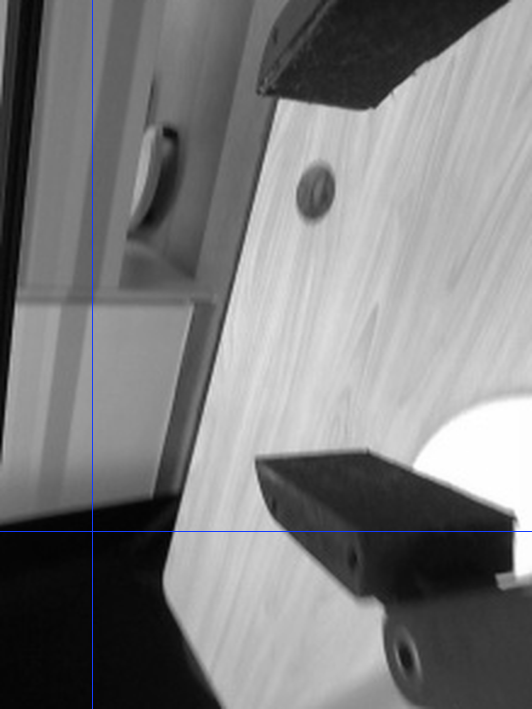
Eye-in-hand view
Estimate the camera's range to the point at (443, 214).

About 35.1 cm

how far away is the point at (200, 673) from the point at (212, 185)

About 148.6 cm

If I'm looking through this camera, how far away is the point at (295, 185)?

About 46.8 cm

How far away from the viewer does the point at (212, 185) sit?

About 167.6 cm

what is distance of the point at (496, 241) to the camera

About 32.3 cm

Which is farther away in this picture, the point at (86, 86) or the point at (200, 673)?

The point at (200, 673)

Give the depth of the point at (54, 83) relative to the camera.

About 119.4 cm

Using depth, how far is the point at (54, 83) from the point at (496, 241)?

About 122.3 cm

